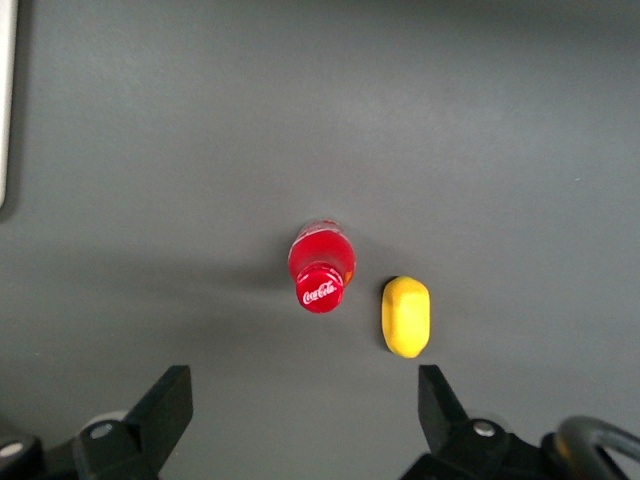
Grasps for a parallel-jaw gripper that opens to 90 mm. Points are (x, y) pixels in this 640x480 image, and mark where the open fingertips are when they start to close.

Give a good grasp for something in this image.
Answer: [[281, 267], [360, 265]]

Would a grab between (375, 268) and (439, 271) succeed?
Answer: No

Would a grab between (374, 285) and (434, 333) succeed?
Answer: Yes

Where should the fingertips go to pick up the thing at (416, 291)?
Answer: [[373, 313], [434, 313]]

